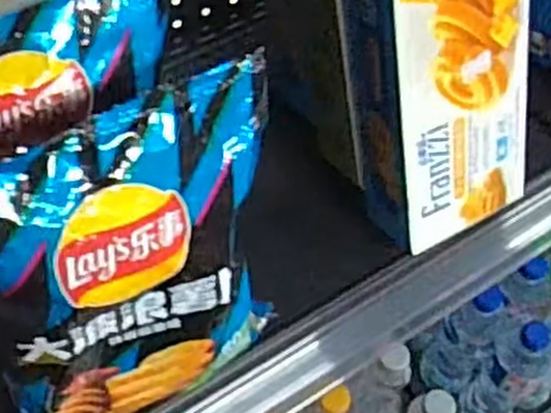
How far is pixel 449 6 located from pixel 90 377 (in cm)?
25.7

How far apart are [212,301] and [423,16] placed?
0.178 metres

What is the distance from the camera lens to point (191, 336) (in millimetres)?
405

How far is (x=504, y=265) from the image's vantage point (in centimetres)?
57.9

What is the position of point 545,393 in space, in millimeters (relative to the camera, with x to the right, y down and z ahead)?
(322, 223, 1011)

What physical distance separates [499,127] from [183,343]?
22.6 centimetres

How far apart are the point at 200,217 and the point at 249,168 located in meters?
0.037

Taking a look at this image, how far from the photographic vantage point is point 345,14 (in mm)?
449

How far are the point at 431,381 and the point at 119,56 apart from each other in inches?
28.75

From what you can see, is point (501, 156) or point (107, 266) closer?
point (107, 266)

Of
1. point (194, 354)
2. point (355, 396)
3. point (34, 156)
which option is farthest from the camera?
point (355, 396)

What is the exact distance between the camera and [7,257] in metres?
0.323

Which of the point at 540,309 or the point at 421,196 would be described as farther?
the point at 540,309

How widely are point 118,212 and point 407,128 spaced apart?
0.614 feet

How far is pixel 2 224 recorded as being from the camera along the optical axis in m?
0.319

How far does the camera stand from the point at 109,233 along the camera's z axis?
340mm

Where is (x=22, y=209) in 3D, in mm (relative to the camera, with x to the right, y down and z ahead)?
(-98, 1, 322)

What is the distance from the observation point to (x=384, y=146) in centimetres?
48.3

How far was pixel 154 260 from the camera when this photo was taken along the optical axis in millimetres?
355

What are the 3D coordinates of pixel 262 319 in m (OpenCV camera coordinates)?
(-0.008, 0.067, 0.500)

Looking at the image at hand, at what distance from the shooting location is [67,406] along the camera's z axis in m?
0.410

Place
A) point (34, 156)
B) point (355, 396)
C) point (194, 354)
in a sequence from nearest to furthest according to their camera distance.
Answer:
1. point (34, 156)
2. point (194, 354)
3. point (355, 396)
